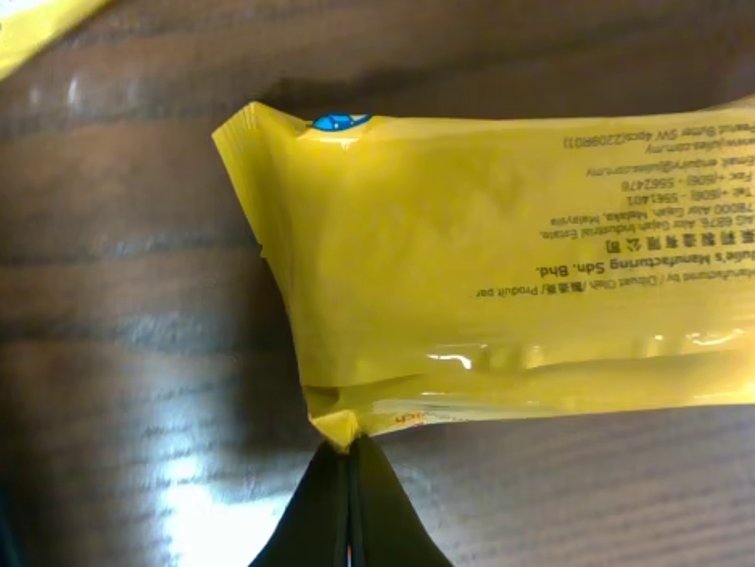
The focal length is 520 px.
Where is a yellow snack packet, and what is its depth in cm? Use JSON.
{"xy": [559, 266], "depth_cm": 9.1}
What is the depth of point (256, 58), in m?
0.098
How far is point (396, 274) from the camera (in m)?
0.092
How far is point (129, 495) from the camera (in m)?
0.106
